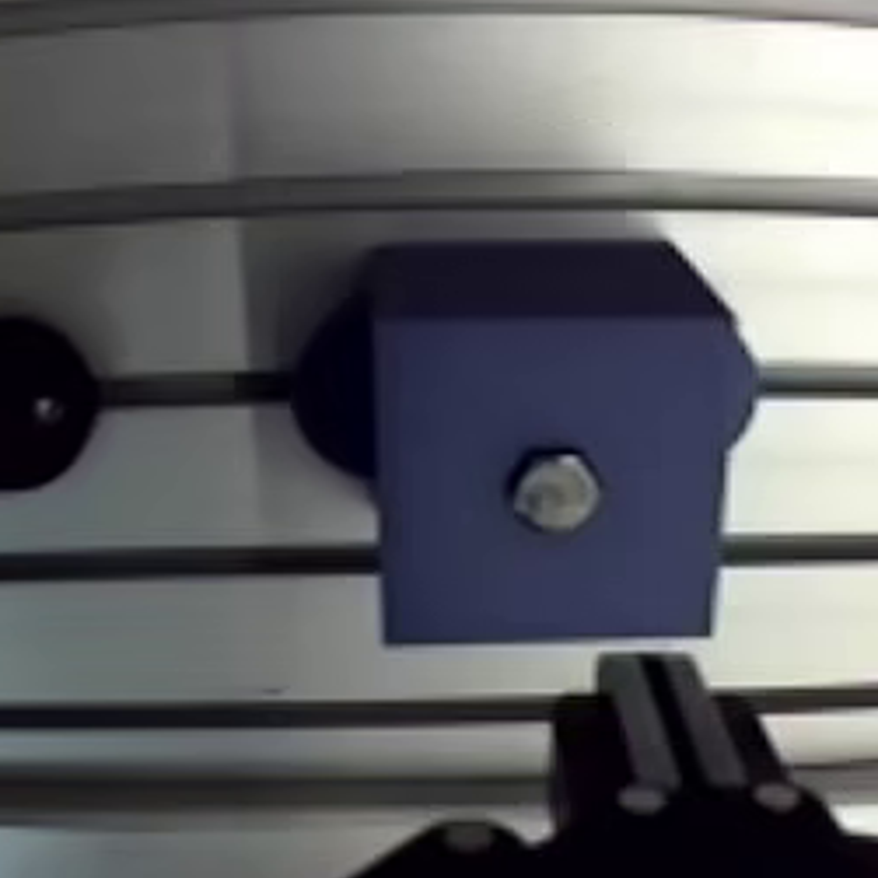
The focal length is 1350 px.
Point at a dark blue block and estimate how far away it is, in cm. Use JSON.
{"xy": [550, 344], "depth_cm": 26.7}
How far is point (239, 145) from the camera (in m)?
0.315
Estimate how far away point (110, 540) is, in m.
0.363
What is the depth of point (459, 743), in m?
0.397
